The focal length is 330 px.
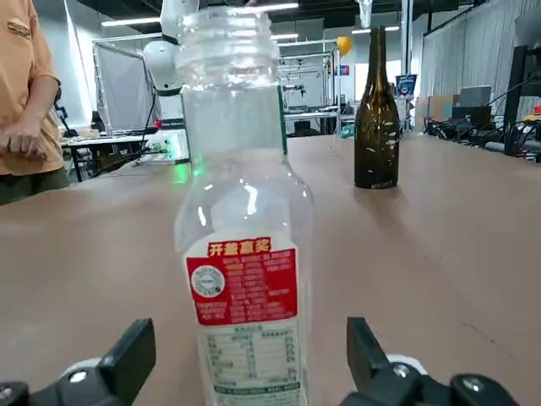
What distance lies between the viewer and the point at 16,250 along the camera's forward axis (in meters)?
0.454

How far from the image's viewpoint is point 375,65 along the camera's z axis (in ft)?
1.969

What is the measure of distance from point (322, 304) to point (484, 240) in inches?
9.18

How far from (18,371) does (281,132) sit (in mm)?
255

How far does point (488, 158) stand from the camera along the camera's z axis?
2.827 ft

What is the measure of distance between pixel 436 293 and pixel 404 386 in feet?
0.751

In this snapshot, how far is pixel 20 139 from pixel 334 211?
918 millimetres

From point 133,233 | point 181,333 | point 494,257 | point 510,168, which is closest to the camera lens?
point 181,333

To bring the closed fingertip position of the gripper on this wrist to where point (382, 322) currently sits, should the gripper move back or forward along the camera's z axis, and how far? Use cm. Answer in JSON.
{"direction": "forward", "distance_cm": 9.9}

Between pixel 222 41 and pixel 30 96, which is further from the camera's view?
pixel 30 96

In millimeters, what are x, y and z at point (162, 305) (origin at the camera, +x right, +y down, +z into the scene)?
(-100, 93, 298)

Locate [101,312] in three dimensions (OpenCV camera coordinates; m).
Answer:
(-0.154, 0.098, 0.294)

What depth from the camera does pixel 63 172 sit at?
112.9cm

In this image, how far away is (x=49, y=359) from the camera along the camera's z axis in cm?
24.0

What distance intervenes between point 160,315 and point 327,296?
149mm

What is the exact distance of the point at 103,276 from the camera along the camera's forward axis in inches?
14.28

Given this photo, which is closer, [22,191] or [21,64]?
[21,64]

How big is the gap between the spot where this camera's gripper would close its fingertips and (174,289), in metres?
0.193

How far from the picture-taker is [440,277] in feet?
1.021

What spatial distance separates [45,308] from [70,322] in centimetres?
4.7

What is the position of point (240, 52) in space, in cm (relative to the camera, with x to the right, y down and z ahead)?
(-1.1, -5.3, 11.3)

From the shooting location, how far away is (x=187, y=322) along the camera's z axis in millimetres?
272

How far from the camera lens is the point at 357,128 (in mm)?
638

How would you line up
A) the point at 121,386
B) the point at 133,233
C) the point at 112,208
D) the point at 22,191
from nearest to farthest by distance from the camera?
1. the point at 121,386
2. the point at 133,233
3. the point at 112,208
4. the point at 22,191

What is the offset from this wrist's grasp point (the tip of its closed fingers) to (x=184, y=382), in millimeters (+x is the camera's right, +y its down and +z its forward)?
(-48, 61, 55)

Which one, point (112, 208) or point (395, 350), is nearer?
point (395, 350)

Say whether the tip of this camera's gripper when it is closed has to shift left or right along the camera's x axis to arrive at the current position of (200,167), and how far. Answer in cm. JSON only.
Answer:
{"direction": "left", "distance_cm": 1.9}
